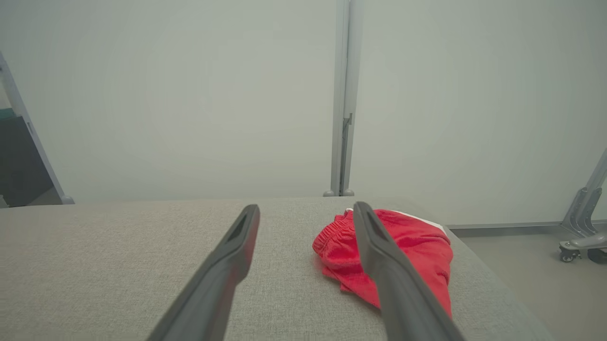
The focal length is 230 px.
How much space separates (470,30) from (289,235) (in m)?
0.774

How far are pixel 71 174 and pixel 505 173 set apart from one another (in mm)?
1526

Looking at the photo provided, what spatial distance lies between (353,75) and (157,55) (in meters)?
0.567

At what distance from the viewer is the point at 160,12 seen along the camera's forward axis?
0.614 metres

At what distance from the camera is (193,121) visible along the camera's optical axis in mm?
725

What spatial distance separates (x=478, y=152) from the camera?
805 mm

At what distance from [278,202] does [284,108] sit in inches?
14.16

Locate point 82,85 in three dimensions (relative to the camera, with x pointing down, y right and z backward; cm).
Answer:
(-25.1, -64.8, -66.7)

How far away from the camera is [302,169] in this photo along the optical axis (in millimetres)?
803

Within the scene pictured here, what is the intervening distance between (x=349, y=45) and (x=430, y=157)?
18.17 inches

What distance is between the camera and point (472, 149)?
800 millimetres

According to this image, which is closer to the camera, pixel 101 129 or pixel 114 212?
pixel 114 212

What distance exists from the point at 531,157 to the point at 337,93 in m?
0.744

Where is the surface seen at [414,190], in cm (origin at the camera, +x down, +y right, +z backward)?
(7.4, 40.5, -85.5)

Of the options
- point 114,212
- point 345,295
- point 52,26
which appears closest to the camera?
point 345,295

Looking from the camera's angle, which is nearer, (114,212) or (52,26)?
(114,212)

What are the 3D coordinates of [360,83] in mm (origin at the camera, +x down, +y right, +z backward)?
(-262, 174, -712)

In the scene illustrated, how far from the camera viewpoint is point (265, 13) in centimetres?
63.3

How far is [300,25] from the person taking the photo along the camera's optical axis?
0.646 m

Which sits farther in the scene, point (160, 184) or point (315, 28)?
point (160, 184)

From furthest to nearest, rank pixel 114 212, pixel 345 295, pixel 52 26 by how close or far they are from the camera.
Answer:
1. pixel 52 26
2. pixel 114 212
3. pixel 345 295

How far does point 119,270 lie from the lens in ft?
0.984

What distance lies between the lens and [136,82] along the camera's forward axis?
0.674 meters
